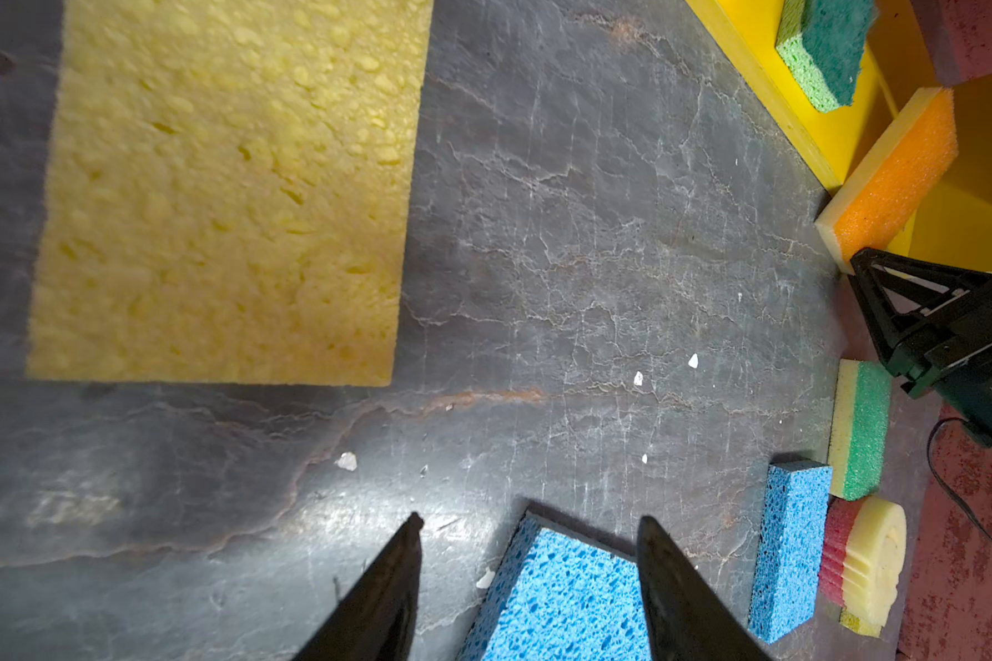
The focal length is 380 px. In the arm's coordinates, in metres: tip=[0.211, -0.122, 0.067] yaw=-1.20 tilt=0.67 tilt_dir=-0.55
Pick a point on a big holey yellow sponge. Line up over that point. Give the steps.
Big holey yellow sponge: pixel (220, 264)
Spot straight below the gripper: (440, 455)
Error right in the image ~ -0.062 m
Error up in the image ~ 0.066 m
Image right, in the arm's axes = (cos(yaw), sin(yaw)) = (cos(-1.20), sin(-1.20)) = (0.362, -0.932)
Image up, in the arm's axes = (-sin(yaw), cos(yaw)) = (0.932, 0.362)
Move = error right * image right + error up * image up = -0.062 * (0.362, -0.932) + 0.066 * (0.932, 0.362) = (0.039, 0.082) m
New position = tip + move = (0.211, -0.122) + (0.039, 0.082) = (0.250, -0.040) m
Length of the move = sqrt(0.039**2 + 0.082**2) = 0.091 m
Lined up already (within 0.02 m)? 0.091 >= 0.02, so no
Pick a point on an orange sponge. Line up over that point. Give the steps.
Orange sponge: pixel (912, 153)
Spot straight below the gripper: (440, 455)
Error right in the image ~ 0.364 m
Error up in the image ~ 0.158 m
Image right, in the arm's axes = (cos(yaw), sin(yaw)) = (cos(-1.20), sin(-1.20)) = (0.362, -0.932)
Image up, in the arm's axes = (-sin(yaw), cos(yaw)) = (0.932, 0.362)
Move = error right * image right + error up * image up = 0.364 * (0.362, -0.932) + 0.158 * (0.932, 0.362) = (0.279, -0.282) m
New position = tip + move = (0.211, -0.122) + (0.279, -0.282) = (0.490, -0.404) m
Length of the move = sqrt(0.279**2 + (-0.282)**2) = 0.397 m
Lined up already (within 0.02 m)? 0.397 >= 0.02, so no
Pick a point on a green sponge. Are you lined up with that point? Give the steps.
Green sponge: pixel (864, 382)
Spot straight below the gripper: (440, 455)
Error right in the image ~ 0.383 m
Error up in the image ~ -0.017 m, ignoring height (the point only appears above the landing spot because of the viewpoint)
Image right, in the arm's axes = (cos(yaw), sin(yaw)) = (cos(-1.20), sin(-1.20)) = (0.362, -0.932)
Image up, in the arm's axes = (-sin(yaw), cos(yaw)) = (0.932, 0.362)
Move = error right * image right + error up * image up = 0.383 * (0.362, -0.932) + (-0.017) * (0.932, 0.362) = (0.123, -0.363) m
New position = tip + move = (0.211, -0.122) + (0.123, -0.363) = (0.334, -0.485) m
Length of the move = sqrt(0.123**2 + (-0.363)**2) = 0.383 m
Lined up (within 0.02 m)? 0.383 >= 0.02, so no
